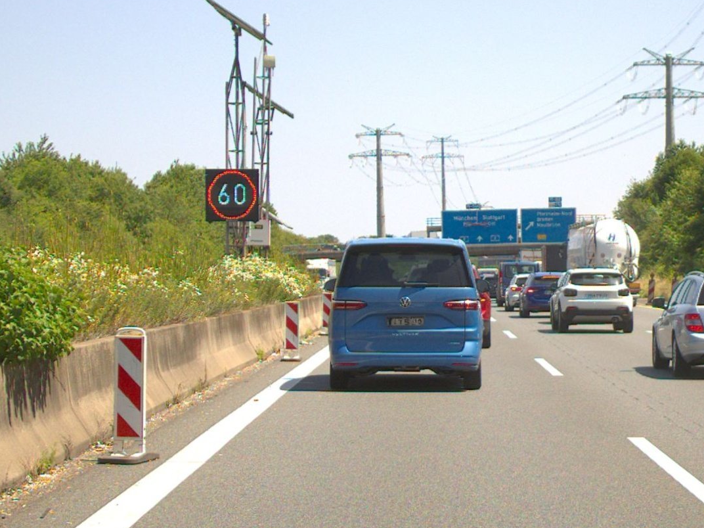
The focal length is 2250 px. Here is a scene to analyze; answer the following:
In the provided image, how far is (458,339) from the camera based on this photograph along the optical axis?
27032 millimetres

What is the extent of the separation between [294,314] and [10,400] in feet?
89.1

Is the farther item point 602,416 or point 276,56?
point 276,56

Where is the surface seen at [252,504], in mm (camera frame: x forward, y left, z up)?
(14292, 632, -1519)

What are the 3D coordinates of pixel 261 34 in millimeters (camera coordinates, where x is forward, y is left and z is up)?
(48630, 1947, 4911)

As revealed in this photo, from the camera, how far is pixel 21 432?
15.5 metres

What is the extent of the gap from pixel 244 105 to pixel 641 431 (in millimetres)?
28232

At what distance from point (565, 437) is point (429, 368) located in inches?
312

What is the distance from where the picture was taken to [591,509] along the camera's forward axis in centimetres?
1407

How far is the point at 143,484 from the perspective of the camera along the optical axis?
15.7 m

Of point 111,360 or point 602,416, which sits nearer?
point 111,360

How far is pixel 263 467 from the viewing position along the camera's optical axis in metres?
16.8

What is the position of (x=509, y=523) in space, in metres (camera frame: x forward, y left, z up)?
(13.36, -0.94, -1.53)

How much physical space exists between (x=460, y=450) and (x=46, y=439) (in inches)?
151

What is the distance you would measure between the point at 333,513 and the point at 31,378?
330cm

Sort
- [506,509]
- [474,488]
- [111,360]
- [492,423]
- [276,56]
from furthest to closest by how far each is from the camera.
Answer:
[276,56], [492,423], [111,360], [474,488], [506,509]

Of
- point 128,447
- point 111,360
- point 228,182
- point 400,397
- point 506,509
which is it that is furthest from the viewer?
point 228,182

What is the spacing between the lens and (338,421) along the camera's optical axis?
22.0 m

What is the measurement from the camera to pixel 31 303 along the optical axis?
1586cm

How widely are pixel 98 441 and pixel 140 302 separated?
570 centimetres

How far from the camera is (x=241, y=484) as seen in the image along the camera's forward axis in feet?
51.4

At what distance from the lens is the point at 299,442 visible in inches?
753
